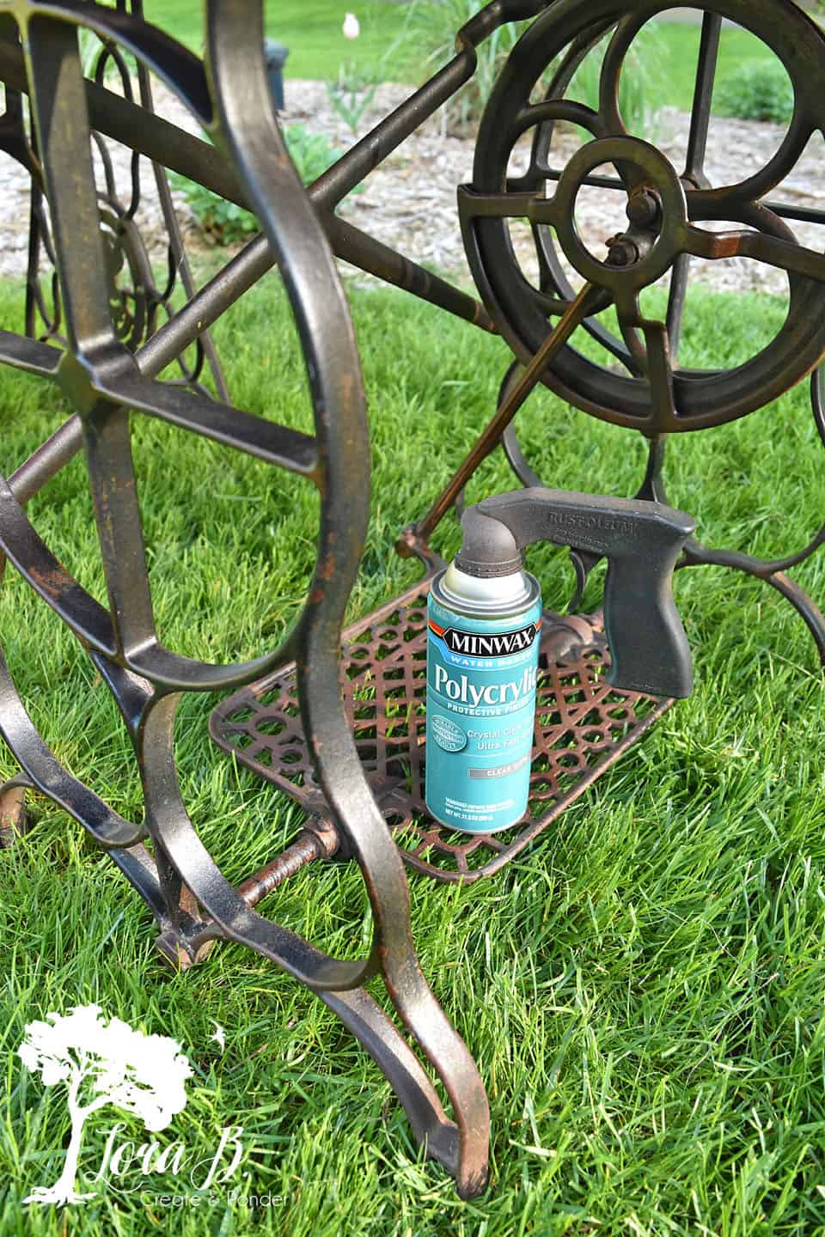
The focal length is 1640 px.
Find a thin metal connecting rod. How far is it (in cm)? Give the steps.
Pixel: (503, 417)
Endpoints: (403, 556), (594, 289)
Size in pixels = sqrt((594 - 403)^2 + (556 - 289)^2) = 328 px
Actual size ≈ 21.9 cm
Depth = focal length * actual size / size in pixels = 1640 * 21.9 / 328 = 109.5 cm
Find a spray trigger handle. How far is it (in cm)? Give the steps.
Pixel: (628, 570)
Endpoints: (503, 494), (690, 660)
Size in pixels = sqrt((690 - 503)^2 + (660 - 494)^2) = 250 px
Actual size ≈ 14.8 cm
Depth = focal length * actual size / size in pixels = 1640 * 14.8 / 250 = 97.1 cm
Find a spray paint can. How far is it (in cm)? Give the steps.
Pixel: (481, 697)
Endpoints: (473, 832), (486, 581)
Size in pixels = sqrt((486 - 473)^2 + (832 - 581)^2) = 251 px
Actual size ≈ 15.1 cm
Depth = focal length * actual size / size in pixels = 1640 * 15.1 / 251 = 98.7 cm
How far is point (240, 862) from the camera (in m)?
1.005
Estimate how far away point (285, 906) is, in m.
0.971
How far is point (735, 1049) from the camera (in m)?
0.914
